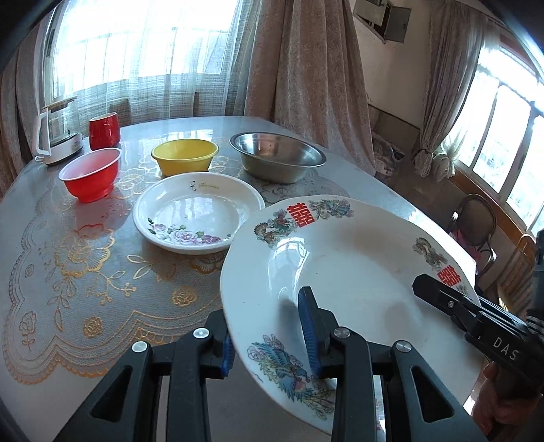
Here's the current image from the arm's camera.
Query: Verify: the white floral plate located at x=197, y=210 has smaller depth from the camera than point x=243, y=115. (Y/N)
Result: Y
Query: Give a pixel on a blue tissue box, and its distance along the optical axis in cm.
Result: no blue tissue box in this image
